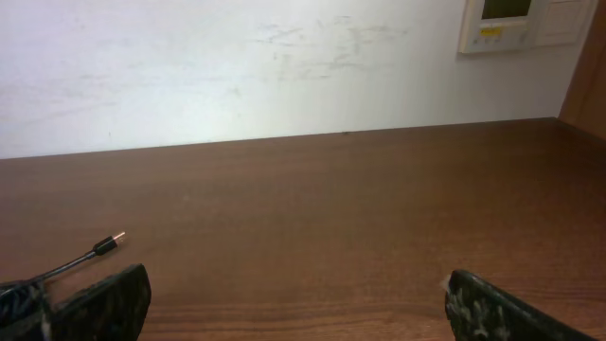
Prompt: Camera-to-wall panel at pixel (512, 22) range (cm)? Use a full sentence.
Response: The distance between the lens and the wall panel at pixel (512, 22) is 53.3 centimeters.

Prompt: Between the point at (252, 148) and the point at (121, 233), which is nearer the lens? Use a full sentence.
Response: Looking at the point at (121, 233) and the point at (252, 148), what sits nearer the lens is the point at (121, 233).

Prompt: Tell me the distance between the camera and the point at (294, 57). I need it in cm. Use a full sentence.
Response: The camera's distance to the point at (294, 57) comes out to 55.5 centimeters.

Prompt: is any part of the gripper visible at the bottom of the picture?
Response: yes, its dark fingers poke in at the bottom left and bottom right.

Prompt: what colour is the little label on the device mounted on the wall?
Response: it's yellow.

Prompt: Compare the point at (249, 27) with the point at (411, 285): which one is closer to the camera? Use a full sentence.
Response: Depth-wise, of the point at (249, 27) and the point at (411, 285), the nearer is the point at (411, 285).

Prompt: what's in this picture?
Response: a mostly bare brown wooden surface against a white wall, with a black cable ending in a plug on the left, a wall-mounted device at the top right and dark gripper fingers at the bottom corners.

